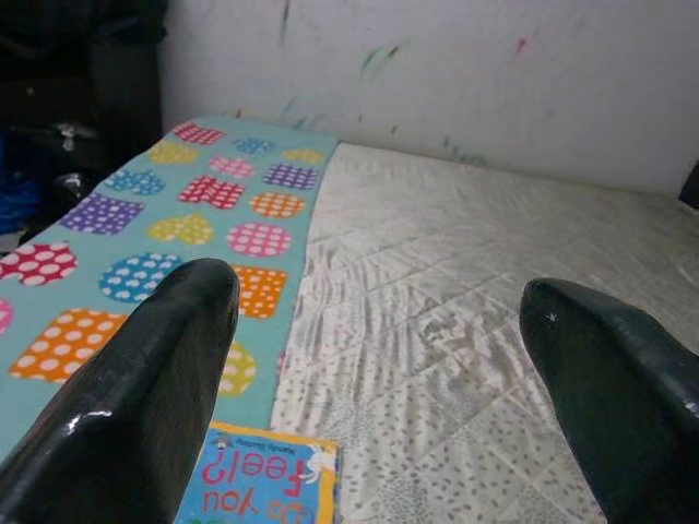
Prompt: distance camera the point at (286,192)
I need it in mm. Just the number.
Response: 1069

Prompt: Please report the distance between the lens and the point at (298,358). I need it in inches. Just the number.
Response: 24.4

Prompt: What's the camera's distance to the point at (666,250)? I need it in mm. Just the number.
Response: 1157

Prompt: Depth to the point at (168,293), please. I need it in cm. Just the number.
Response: 8.0

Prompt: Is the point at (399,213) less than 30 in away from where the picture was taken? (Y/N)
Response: N

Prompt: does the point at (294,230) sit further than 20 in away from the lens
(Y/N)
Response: Y

